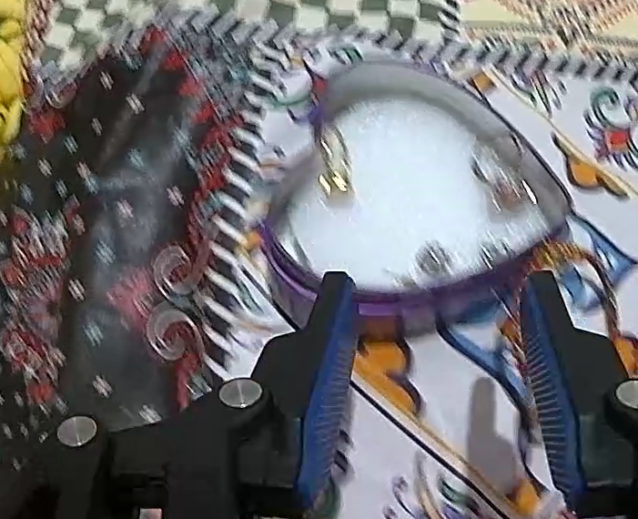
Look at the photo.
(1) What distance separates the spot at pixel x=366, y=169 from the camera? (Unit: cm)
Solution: Approx. 19.0 cm.
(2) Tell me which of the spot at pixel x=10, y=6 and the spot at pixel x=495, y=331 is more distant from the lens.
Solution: The spot at pixel x=10, y=6.
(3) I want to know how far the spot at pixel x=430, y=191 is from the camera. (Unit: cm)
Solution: Approx. 18.5 cm.
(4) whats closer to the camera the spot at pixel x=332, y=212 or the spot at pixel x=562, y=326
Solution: The spot at pixel x=562, y=326.
